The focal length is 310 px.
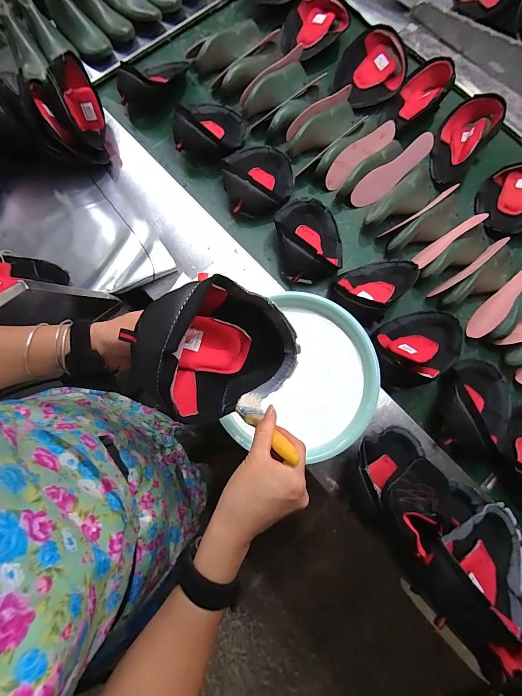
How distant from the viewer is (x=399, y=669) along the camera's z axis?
3.521 feet

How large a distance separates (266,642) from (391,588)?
1.668ft

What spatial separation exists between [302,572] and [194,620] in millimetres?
1177

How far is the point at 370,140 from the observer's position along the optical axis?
75.1cm

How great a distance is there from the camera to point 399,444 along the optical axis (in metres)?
0.65

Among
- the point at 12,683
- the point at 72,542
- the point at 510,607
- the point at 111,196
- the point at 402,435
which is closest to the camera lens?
the point at 12,683

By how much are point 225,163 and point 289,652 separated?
5.392 ft

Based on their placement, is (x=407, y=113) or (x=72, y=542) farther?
(x=407, y=113)

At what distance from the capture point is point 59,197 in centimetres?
71.4

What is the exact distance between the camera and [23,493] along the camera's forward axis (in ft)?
0.68

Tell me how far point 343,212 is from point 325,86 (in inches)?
15.25

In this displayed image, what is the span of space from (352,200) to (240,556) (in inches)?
30.85

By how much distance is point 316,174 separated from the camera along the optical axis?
775mm

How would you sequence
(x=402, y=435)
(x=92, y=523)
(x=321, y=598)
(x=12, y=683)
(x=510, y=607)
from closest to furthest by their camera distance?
(x=12, y=683) → (x=92, y=523) → (x=510, y=607) → (x=402, y=435) → (x=321, y=598)

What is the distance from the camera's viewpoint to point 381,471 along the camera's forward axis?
600 millimetres

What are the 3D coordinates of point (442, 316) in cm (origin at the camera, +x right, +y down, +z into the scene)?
(41.5, -7.1, 70.3)

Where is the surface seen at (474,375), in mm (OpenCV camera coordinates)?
(476, 61, 686)

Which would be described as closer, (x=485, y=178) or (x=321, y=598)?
(x=485, y=178)

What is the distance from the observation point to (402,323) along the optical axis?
2.377ft

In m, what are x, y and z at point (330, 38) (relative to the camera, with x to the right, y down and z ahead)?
(0.192, -0.849, 0.843)

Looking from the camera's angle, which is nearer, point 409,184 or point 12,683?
point 12,683

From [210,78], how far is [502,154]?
0.79 metres

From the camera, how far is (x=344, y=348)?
1.942 feet
